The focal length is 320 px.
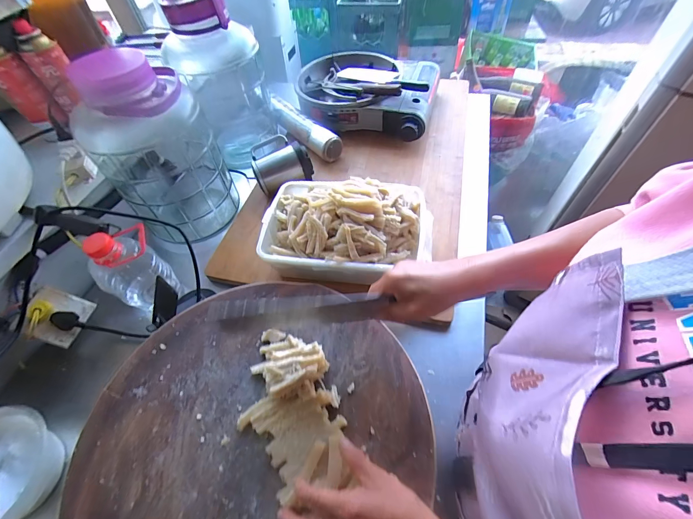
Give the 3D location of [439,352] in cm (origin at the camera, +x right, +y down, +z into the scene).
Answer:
(15.9, 15.8, 53.6)

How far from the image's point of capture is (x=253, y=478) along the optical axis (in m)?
0.394

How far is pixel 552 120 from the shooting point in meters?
1.625

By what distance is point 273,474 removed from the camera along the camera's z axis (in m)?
0.394

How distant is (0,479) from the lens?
0.455 meters

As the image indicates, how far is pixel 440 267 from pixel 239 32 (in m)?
0.684

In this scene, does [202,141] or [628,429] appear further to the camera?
[202,141]

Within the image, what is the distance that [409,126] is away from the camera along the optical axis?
0.794 meters

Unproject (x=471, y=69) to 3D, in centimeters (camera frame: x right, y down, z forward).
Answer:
(48.7, -74.1, 122.7)

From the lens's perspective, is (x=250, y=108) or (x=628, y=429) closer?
(x=628, y=429)

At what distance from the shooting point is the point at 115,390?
0.468 metres

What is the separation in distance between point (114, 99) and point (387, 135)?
600mm

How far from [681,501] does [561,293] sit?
13.3 cm

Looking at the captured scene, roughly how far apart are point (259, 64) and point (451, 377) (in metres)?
0.775

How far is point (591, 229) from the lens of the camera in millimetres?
322

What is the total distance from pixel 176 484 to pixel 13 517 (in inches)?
10.30

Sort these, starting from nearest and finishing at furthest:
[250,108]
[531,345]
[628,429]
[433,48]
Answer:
[628,429], [531,345], [250,108], [433,48]

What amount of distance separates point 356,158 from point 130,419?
2.313 ft

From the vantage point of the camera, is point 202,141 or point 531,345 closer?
point 531,345

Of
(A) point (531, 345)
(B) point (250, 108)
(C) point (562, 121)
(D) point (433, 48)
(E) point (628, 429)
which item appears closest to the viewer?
(E) point (628, 429)

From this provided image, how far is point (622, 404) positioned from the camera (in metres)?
0.176

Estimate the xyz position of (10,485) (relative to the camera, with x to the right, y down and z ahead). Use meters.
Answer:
(-0.482, 0.324, 0.452)

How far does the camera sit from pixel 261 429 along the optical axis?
0.418 m
